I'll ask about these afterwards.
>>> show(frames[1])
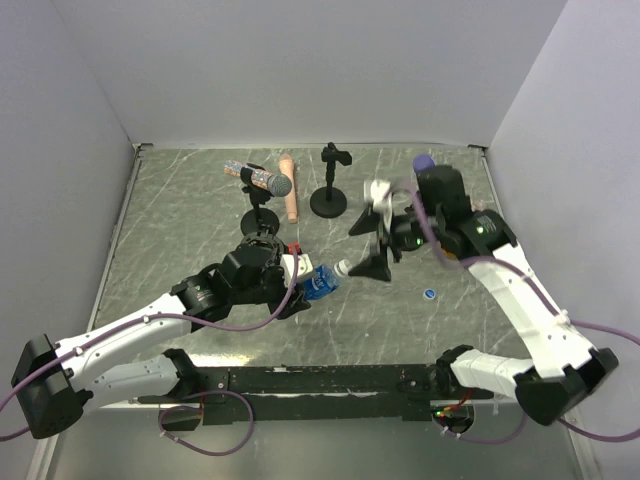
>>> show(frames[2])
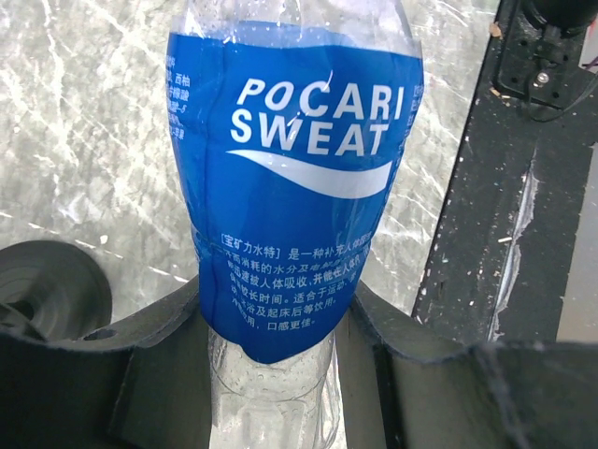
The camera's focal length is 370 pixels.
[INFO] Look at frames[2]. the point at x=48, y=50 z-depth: 0.32m
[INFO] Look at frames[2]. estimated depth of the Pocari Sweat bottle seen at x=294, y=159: 0.07m
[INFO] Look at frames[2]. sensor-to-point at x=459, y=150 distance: 0.33m
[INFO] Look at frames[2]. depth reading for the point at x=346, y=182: 0.07m
